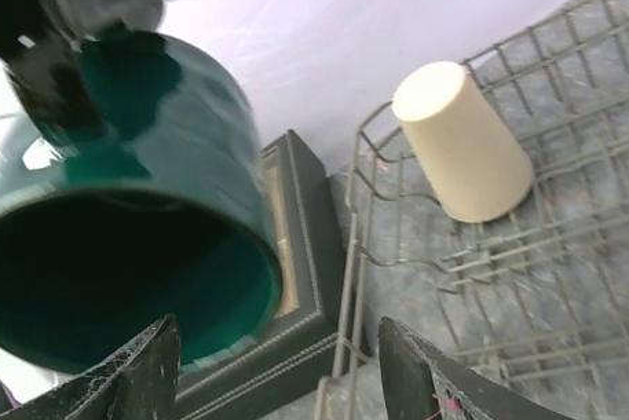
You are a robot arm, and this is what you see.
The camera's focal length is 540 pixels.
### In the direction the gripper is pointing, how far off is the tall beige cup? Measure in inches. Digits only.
10.2

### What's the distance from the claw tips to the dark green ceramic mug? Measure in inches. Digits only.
3.6

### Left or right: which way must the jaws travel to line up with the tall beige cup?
right

